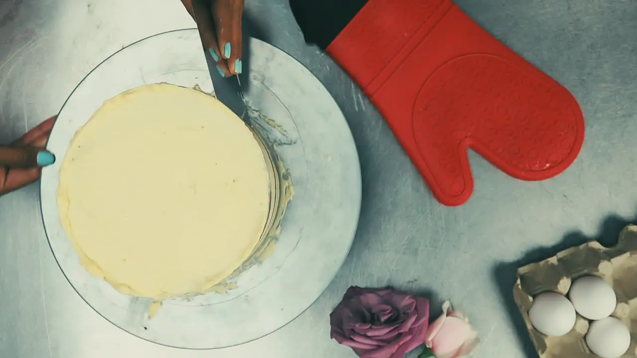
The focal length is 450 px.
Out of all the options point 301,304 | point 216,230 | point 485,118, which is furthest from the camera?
point 485,118

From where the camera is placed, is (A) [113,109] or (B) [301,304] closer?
(A) [113,109]

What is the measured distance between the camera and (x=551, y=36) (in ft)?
1.75

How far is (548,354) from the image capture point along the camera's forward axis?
0.47 metres

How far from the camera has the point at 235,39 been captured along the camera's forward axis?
0.38 meters

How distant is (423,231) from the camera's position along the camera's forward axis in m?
0.52

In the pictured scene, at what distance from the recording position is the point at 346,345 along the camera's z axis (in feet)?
1.69

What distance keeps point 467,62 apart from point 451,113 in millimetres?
61

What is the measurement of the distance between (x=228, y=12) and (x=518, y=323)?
1.47 feet

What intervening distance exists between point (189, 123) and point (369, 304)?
10.6 inches

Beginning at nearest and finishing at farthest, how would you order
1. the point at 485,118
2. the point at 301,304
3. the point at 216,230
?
1. the point at 216,230
2. the point at 301,304
3. the point at 485,118

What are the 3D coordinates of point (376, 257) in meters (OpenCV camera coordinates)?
(0.07, 0.09, 0.52)

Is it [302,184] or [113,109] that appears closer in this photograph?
[113,109]

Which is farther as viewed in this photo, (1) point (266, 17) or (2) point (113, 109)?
(1) point (266, 17)

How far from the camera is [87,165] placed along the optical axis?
333 millimetres

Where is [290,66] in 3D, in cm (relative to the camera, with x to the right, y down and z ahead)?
(-3, -10, 42)

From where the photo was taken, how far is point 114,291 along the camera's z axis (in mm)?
427

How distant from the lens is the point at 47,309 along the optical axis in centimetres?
54

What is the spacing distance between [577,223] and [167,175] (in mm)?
450

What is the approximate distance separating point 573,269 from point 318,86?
33 centimetres

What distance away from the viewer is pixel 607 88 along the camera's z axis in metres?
0.53

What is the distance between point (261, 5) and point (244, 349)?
0.40m

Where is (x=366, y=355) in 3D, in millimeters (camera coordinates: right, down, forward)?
(48, 177, 454)
